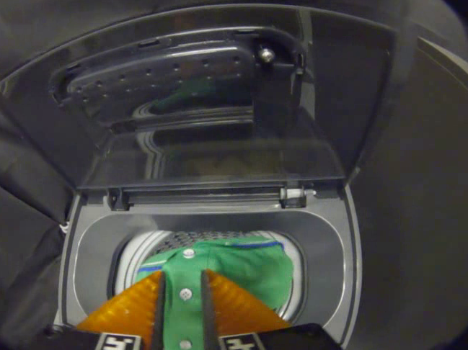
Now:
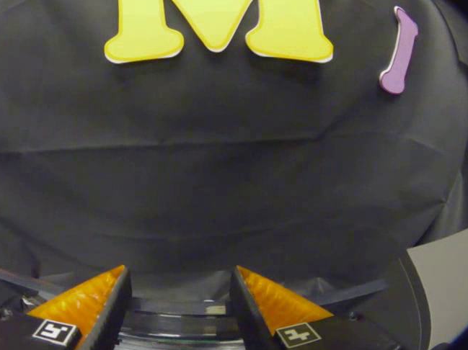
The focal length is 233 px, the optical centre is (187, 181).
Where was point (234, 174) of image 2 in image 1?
hidden
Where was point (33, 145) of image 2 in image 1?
[40, 48]
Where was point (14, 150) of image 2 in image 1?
[23, 61]
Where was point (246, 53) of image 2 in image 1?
out of view
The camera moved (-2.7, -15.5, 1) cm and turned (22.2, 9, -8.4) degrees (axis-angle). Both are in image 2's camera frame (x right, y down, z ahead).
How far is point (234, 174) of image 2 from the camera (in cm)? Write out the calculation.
Match in image 1: hidden, so can't triangulate
Estimated depth ≈ 47.3 cm
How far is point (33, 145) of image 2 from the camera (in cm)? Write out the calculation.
Match in image 1: (40, 48)
Lens distortion: too large to triangulate
Estimated depth ≈ 40.3 cm
